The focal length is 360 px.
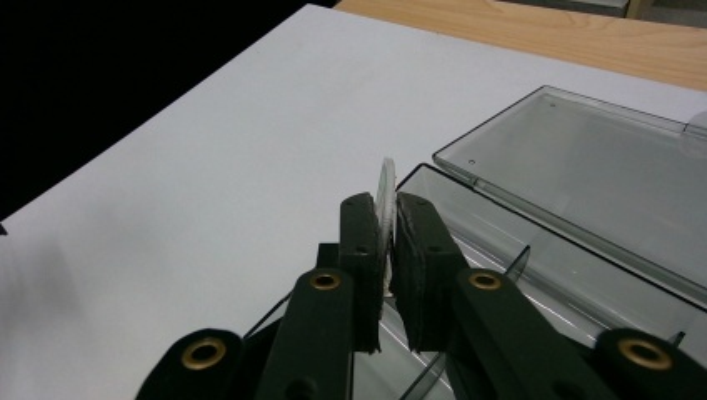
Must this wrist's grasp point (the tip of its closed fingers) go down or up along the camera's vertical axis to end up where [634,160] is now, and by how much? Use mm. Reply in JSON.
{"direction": "up", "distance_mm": 28}

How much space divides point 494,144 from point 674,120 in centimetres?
9.8

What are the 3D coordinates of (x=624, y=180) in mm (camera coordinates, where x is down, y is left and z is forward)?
(-10, -148, 197)

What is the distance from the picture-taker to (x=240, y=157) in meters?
0.31

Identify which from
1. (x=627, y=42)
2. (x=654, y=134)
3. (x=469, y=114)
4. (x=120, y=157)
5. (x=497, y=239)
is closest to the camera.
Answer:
(x=497, y=239)

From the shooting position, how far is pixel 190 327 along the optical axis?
221 mm

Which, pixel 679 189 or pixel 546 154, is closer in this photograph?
pixel 679 189

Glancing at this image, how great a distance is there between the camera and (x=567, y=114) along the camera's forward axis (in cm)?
23.5

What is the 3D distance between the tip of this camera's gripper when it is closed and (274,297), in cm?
13.0

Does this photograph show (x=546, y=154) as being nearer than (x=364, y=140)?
Yes

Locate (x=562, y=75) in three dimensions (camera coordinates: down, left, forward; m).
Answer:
(-0.089, -0.150, 0.258)

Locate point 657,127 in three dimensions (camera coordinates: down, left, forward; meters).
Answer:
(-0.042, -0.178, 0.210)

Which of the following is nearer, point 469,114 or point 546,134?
point 546,134

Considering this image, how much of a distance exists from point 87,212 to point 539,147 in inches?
14.68

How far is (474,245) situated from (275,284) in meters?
0.12

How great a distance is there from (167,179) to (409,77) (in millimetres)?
230

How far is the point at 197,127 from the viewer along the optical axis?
36.0 centimetres

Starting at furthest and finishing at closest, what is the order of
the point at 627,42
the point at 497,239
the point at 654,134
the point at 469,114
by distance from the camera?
1. the point at 627,42
2. the point at 469,114
3. the point at 654,134
4. the point at 497,239

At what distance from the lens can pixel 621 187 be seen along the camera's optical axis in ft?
0.64

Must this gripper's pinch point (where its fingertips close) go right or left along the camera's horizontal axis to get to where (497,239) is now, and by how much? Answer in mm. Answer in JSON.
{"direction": "right", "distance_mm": 65}

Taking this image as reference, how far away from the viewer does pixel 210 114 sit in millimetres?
367

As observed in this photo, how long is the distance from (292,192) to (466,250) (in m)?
0.13

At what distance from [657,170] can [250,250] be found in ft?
0.80

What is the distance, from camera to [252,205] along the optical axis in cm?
27.0

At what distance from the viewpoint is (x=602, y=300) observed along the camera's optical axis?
0.16 metres

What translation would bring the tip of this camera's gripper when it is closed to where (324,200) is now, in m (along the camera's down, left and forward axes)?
(-0.006, 0.029, 0.140)

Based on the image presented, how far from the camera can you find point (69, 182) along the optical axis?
1.200ft
